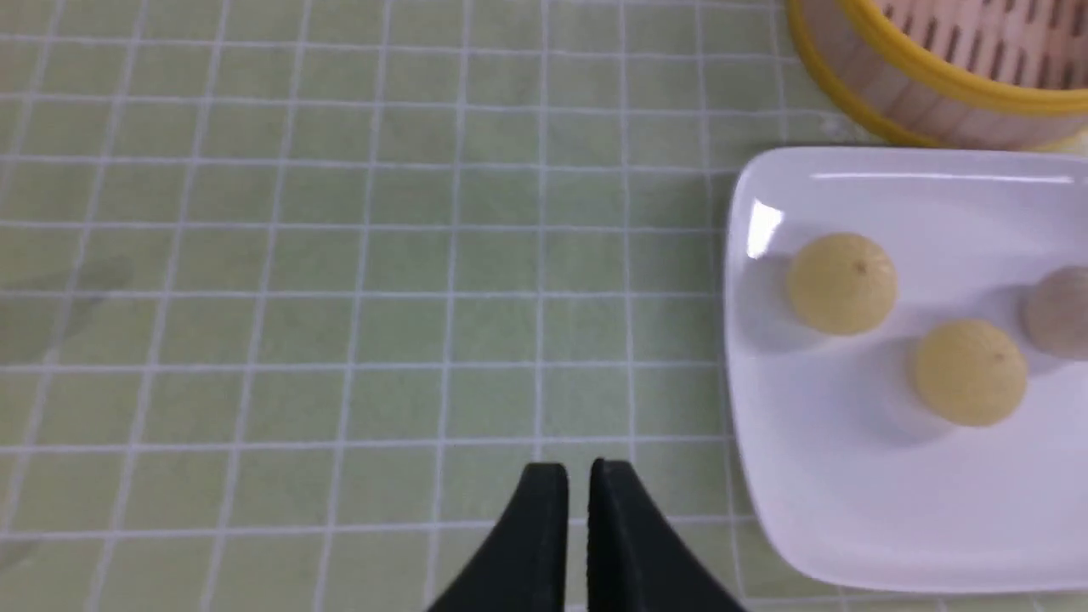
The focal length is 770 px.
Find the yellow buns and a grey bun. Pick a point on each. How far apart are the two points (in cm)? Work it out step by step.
Yellow buns: at (841, 284), depth ~ 38.5 cm
Grey bun: at (1057, 311), depth ~ 40.4 cm
Offset in the image plane ~ 12.1 cm
Depth offset = 40.4 - 38.5 = 1.9 cm
Straight-line distance = sqrt(offset in the image plane**2 + depth offset**2) = sqrt(12.1**2 + 1.9**2) = 12.2 cm
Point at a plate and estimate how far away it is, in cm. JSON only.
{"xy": [849, 527], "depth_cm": 37.7}
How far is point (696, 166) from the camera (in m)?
0.445
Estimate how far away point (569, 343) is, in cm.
40.4
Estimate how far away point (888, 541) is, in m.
0.376
